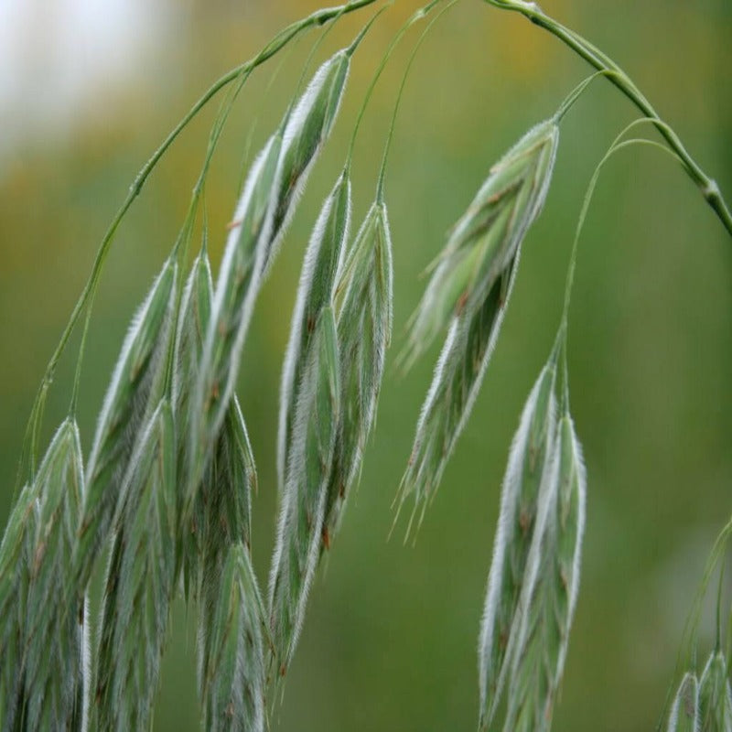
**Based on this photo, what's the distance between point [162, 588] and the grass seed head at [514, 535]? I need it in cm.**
2.8

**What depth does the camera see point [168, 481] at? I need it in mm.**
120

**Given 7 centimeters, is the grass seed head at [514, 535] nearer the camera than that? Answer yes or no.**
No

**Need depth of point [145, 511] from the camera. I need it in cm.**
12.1

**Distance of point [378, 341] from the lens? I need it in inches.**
5.0

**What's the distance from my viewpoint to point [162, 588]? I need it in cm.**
12.1

